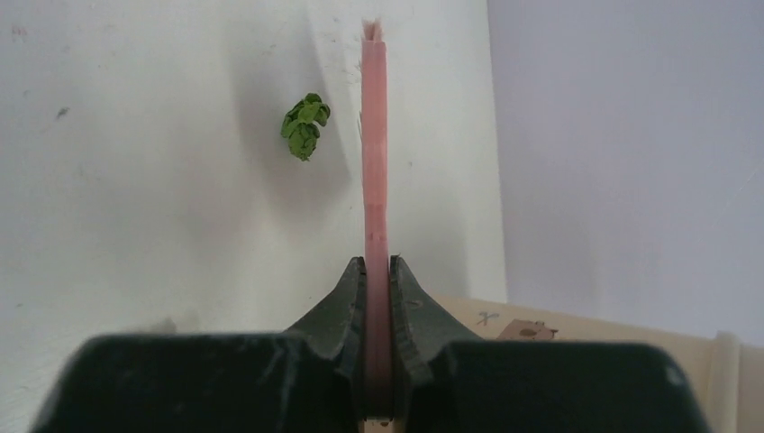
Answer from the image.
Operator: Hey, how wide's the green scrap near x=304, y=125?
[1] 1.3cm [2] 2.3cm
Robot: 2
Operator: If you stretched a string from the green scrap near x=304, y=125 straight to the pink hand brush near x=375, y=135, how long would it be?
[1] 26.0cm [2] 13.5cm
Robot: 2
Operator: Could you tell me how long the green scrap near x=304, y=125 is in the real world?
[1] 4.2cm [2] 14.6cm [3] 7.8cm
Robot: 1
